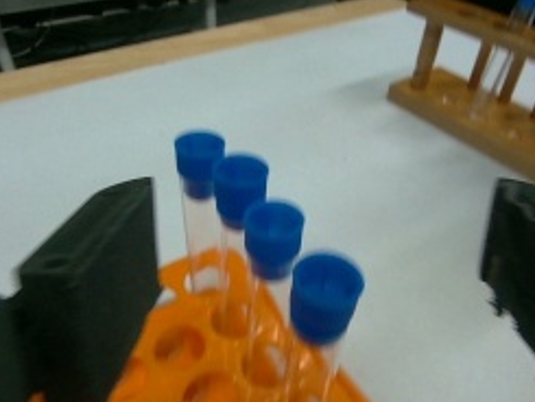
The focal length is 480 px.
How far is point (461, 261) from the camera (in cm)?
27.2
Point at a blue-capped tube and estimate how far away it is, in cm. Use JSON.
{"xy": [197, 143], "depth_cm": 15.5}
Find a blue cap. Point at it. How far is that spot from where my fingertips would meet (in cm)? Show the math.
Where the fingertips would meet: at (317, 224), depth ≈ 11.4 cm
Blue cap: at (326, 289), depth ≈ 11.0 cm
Ahead = object depth - fingertip depth = 11.0 - 11.4 = -0.4 cm
Right of the fingertips ≈ 0.2 cm
Down from the fingertips ≈ 1.5 cm
Distance = √(ahead² + right² + down²) = √((-0.4)² + 0.2² + 1.5²) = 1.6 cm
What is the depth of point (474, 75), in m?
0.397
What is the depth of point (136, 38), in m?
1.971
